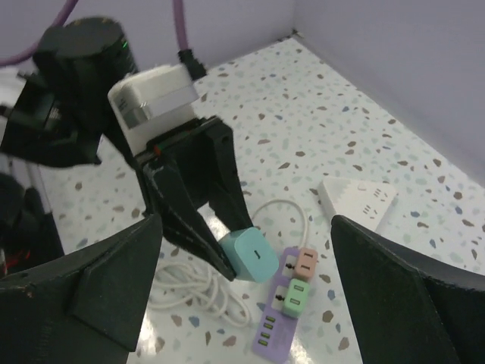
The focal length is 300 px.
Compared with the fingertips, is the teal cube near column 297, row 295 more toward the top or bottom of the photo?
The teal cube near column 297, row 295 is closer to the bottom edge than the fingertips.
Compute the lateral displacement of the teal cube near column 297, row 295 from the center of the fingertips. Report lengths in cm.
It comes to 6.4 cm to the right.
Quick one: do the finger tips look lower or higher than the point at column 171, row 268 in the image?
In the image, the finger tips appear higher than the point at column 171, row 268.
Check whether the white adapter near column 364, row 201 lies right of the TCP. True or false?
True
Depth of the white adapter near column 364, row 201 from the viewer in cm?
The white adapter near column 364, row 201 sits about 50.1 cm away.
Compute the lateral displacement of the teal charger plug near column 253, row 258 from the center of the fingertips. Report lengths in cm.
Roughly 0.5 cm to the right for the teal charger plug near column 253, row 258.
